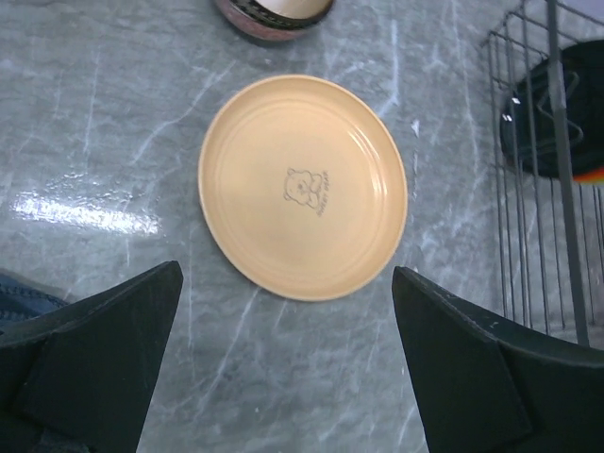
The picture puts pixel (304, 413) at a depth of 12.8 inches.
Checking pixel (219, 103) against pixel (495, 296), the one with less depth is pixel (219, 103).
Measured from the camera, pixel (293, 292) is 12.3 inches away.
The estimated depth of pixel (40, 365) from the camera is 2.8 inches.
